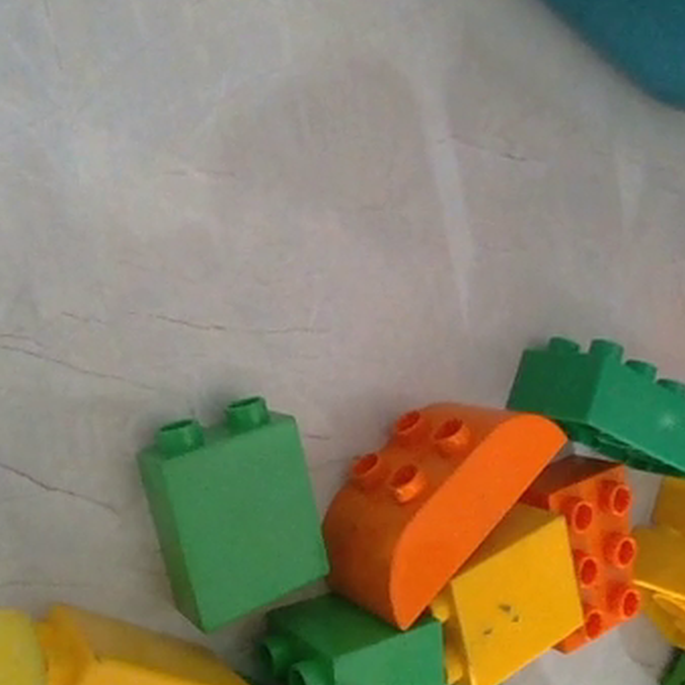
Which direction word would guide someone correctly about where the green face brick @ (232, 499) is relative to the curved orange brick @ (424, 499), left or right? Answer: Left.
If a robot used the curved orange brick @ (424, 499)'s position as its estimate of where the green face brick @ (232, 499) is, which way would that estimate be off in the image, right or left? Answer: Right.
